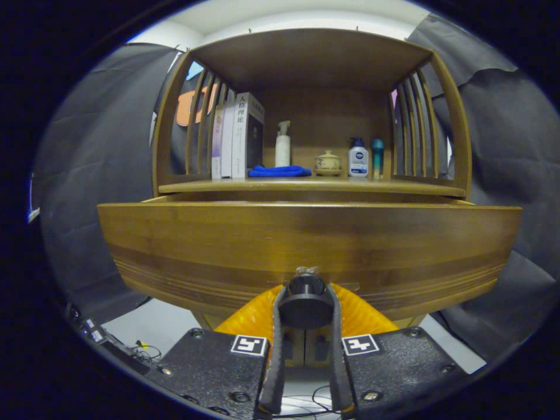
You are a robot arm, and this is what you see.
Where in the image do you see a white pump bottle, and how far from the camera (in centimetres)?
(358, 157), 50.8 cm

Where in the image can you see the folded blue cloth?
(279, 171)

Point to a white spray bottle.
(283, 144)

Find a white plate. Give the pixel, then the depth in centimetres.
This photo doesn't show any white plate.

